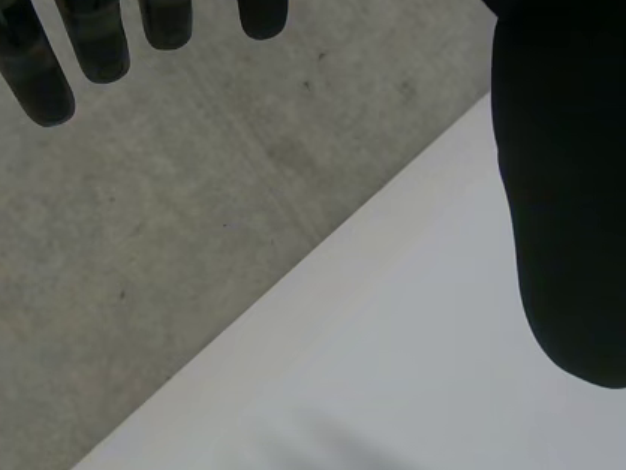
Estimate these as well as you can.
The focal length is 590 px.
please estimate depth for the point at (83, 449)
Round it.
about 57 cm
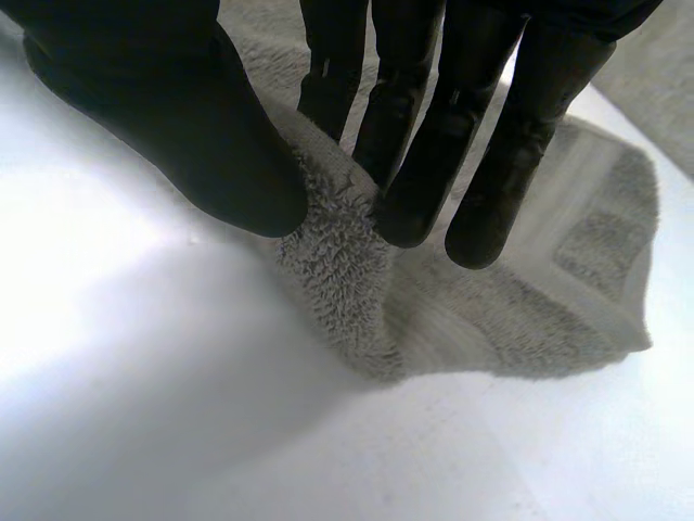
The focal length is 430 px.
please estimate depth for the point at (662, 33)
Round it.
about 52 cm
